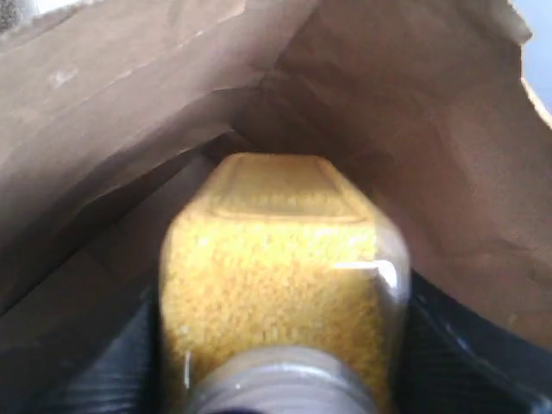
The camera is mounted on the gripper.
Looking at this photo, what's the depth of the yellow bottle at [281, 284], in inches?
It's about 3.2 in away.
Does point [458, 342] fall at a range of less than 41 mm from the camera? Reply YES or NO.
NO
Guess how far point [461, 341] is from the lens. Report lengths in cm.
That's 7.3 cm.
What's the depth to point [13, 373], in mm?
The depth is 59 mm.
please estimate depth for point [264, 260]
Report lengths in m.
Maybe 0.083 m.
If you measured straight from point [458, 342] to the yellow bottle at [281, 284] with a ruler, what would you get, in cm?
About 3.2 cm.
